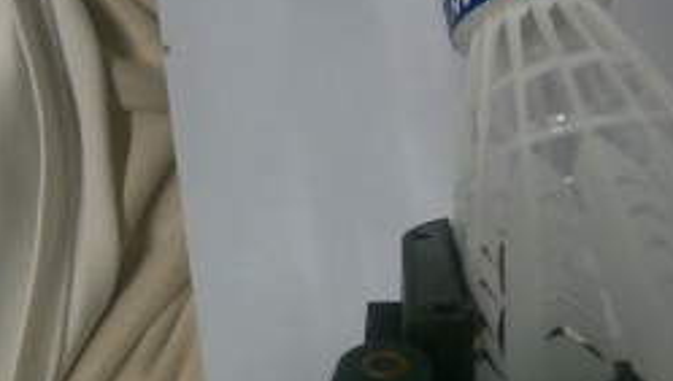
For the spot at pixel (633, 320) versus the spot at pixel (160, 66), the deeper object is the spot at pixel (160, 66).
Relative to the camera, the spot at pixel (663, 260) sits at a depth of 6.7 centimetres.
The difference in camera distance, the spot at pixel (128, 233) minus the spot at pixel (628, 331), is 16.8 centimetres.
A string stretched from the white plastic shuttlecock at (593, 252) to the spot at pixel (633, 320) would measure 1.0 centimetres.
